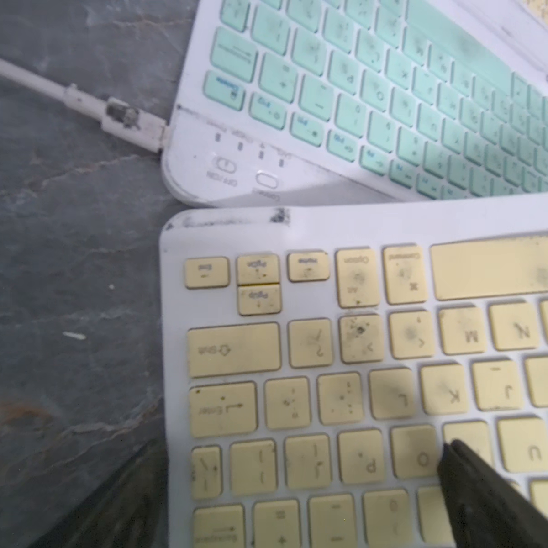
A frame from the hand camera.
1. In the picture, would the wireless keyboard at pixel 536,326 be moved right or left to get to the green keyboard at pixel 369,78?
left
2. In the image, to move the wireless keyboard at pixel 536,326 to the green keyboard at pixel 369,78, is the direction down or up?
up
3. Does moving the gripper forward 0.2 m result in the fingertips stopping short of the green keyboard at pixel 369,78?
no
